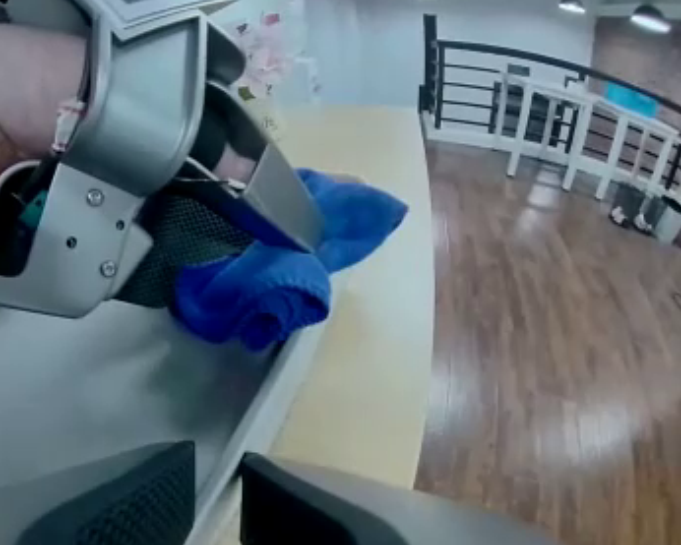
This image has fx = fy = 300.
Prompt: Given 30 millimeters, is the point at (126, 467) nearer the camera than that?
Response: no

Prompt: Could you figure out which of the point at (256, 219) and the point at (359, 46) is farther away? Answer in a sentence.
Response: The point at (359, 46) is further away.

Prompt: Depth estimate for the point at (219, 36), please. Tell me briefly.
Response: About 97 millimeters.

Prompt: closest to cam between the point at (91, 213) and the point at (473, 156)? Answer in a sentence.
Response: The nearer one is the point at (91, 213).

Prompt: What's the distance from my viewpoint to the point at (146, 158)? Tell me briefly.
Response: Maybe 82 millimeters.

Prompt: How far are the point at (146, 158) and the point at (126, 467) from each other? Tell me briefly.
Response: About 95 millimeters, straight-line.

